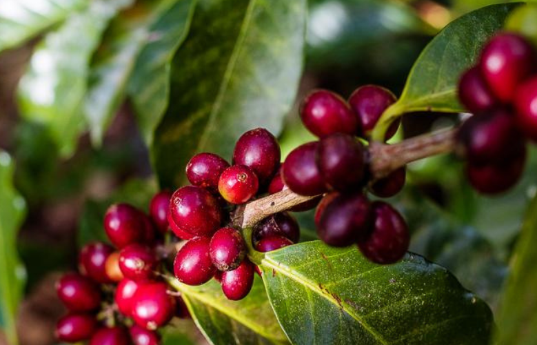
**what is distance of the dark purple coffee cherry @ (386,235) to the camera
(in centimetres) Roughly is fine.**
24 centimetres

